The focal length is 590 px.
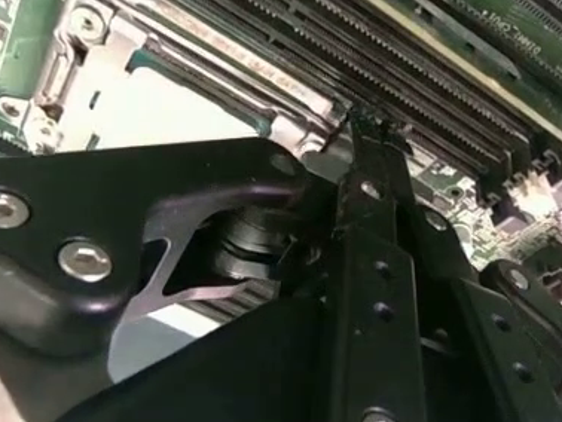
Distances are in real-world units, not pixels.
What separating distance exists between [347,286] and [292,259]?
0.03m

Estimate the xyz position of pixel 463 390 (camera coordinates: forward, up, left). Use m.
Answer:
(0.083, -0.025, -0.026)

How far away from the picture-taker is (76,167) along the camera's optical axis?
3.34 inches

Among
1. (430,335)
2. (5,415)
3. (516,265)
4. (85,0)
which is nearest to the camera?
(5,415)

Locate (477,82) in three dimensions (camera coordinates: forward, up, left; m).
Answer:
(0.141, 0.032, -0.049)

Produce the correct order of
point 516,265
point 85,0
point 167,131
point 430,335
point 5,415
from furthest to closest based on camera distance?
1. point 167,131
2. point 85,0
3. point 516,265
4. point 430,335
5. point 5,415

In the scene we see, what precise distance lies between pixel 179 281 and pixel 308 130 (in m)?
0.07

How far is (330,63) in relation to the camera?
15.0 cm

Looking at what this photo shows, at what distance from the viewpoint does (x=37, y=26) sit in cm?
16.3

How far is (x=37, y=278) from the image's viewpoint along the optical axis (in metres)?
0.07

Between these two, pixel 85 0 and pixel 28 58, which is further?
pixel 28 58

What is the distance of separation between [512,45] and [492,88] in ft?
0.05

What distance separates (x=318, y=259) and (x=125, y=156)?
3.6 cm

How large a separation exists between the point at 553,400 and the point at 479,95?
0.09 metres

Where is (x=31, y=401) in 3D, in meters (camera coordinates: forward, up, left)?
(0.066, -0.020, 0.027)

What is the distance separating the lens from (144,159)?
9.3 centimetres

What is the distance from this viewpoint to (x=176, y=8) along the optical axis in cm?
14.8

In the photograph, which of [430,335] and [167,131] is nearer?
[430,335]

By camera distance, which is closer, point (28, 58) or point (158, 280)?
point (158, 280)

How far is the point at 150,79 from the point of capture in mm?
159

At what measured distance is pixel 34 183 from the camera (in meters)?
0.08

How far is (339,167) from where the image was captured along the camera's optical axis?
0.427 ft

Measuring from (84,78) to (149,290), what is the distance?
91 mm
